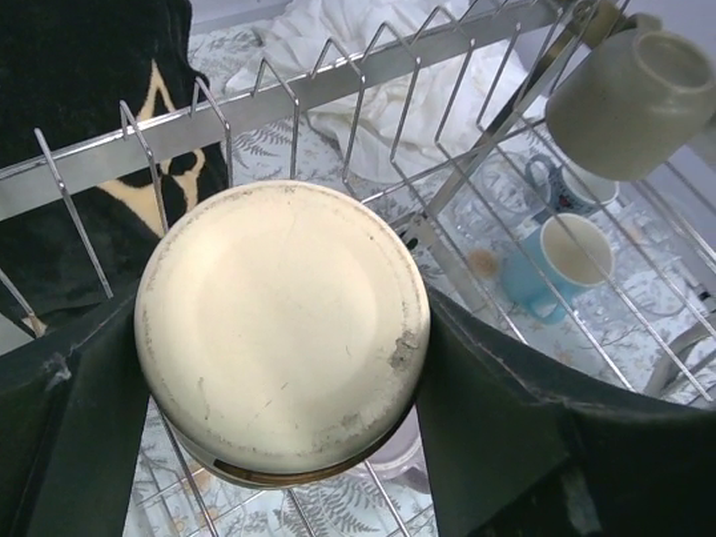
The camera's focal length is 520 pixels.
**Question:** distance from the mug at 640,96 to the light blue cup at 558,253? Report lengths in mm.
**Answer:** 354 millimetres.

**Question:** What would a ruler say the light blue cup at 558,253 is, lengthwise? Report lengths in mm.
**Answer:** 120 millimetres.

**Question:** Now find how far the rack bar at 4,193 is from the cloth at 345,16. Report lengths in mm.
**Answer:** 655 millimetres.

**Question:** For this image, determine the depth of the rack bar at 4,193. Report lengths in mm.
**Answer:** 191 millimetres.

